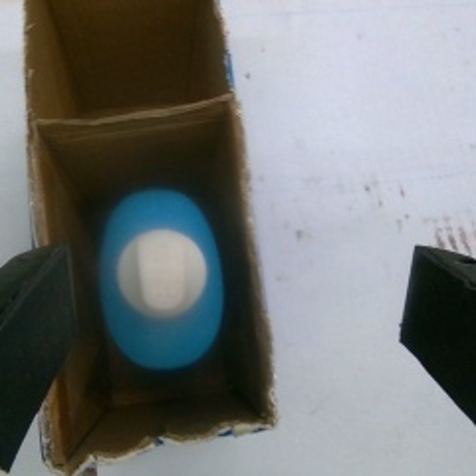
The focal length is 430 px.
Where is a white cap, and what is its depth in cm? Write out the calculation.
Pixel: (163, 268)
Endpoints: (130, 242), (192, 304)
Span in the image = sqrt((192 - 130)**2 + (304 - 242)**2) = 88 px
Actual span ~ 3.7 cm
Depth = focal length * actual span / span in the image = 430 * 3.7 / 88 = 18.1 cm
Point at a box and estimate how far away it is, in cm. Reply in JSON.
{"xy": [151, 135], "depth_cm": 22.5}
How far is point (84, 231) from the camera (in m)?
0.297
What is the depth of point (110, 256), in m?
0.196
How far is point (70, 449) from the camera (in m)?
0.191
